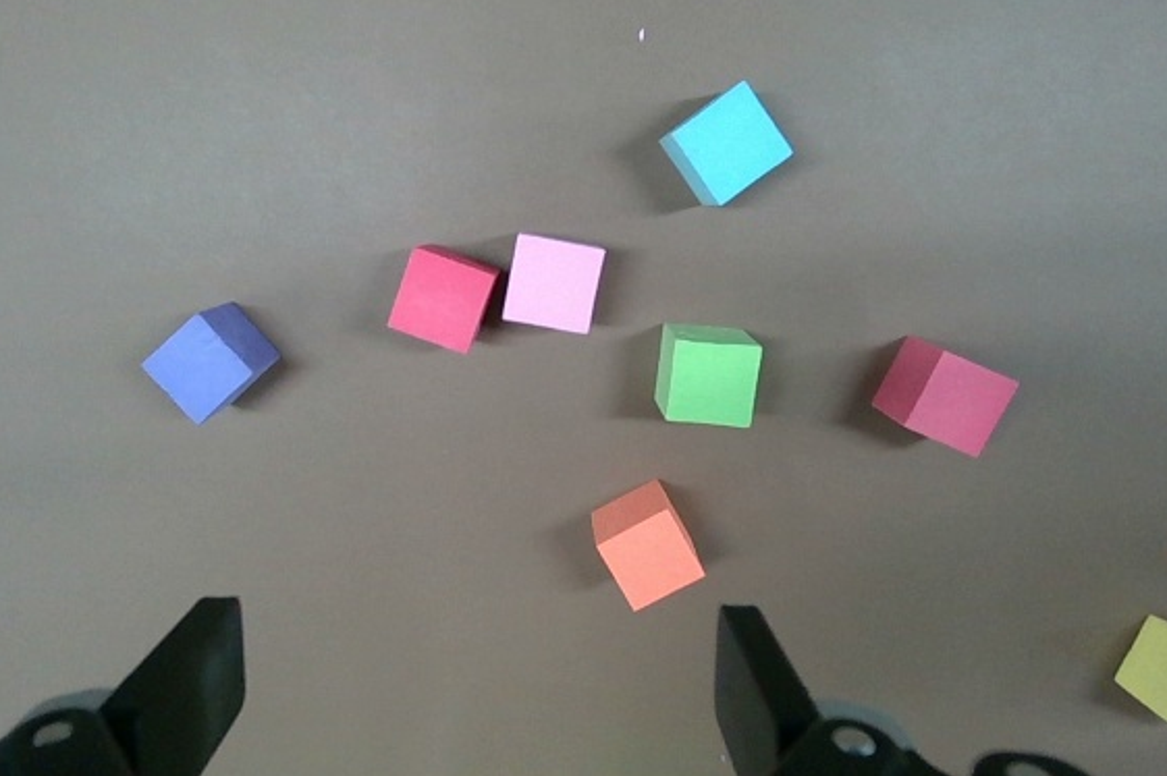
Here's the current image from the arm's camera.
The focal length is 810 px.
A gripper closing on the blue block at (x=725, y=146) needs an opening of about 6.7cm.
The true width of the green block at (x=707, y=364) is 6.7cm.
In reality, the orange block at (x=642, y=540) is 6.0cm wide.
